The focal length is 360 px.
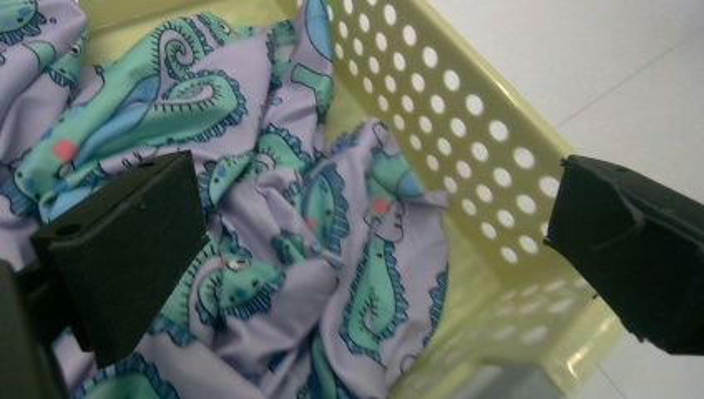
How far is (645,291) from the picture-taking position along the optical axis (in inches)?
2.60

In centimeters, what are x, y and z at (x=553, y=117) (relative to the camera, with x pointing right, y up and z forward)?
(14.0, 5.7, 24.9)

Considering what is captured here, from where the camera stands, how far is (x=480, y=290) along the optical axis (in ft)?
0.605

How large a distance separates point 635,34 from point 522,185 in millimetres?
265

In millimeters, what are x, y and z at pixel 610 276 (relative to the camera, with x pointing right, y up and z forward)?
(53, -16, 73)

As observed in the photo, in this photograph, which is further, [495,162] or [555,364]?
[495,162]

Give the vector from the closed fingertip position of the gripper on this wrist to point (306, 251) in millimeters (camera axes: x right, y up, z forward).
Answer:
(-22, -25, 31)

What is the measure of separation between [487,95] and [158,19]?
21.6 cm

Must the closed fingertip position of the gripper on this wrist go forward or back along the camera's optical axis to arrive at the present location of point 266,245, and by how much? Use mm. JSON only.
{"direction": "forward", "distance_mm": 39}

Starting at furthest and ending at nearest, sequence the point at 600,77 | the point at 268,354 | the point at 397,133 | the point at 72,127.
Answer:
the point at 600,77 → the point at 397,133 → the point at 72,127 → the point at 268,354

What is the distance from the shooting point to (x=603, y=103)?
0.262 meters

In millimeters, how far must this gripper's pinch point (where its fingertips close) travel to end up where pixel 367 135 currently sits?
70

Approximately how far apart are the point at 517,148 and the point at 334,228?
0.080 m

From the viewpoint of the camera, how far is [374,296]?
160mm

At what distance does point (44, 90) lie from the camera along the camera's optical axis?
6.23 inches

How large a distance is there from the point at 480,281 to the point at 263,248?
113mm

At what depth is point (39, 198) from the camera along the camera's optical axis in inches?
5.50

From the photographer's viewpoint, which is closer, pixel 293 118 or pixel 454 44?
pixel 454 44

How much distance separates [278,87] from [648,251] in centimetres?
18.6

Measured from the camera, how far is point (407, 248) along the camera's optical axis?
0.184 m

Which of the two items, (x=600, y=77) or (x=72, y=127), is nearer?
(x=72, y=127)

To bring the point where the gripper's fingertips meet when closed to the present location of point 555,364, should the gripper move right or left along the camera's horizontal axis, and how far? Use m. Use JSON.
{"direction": "right", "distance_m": 0.050}

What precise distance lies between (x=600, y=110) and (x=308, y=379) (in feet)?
0.880

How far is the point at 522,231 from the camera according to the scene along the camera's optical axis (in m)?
0.160

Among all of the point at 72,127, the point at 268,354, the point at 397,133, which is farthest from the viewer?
the point at 397,133

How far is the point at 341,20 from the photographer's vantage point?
7.86 inches

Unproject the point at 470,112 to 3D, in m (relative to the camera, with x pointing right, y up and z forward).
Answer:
(0.051, 0.038, 0.155)
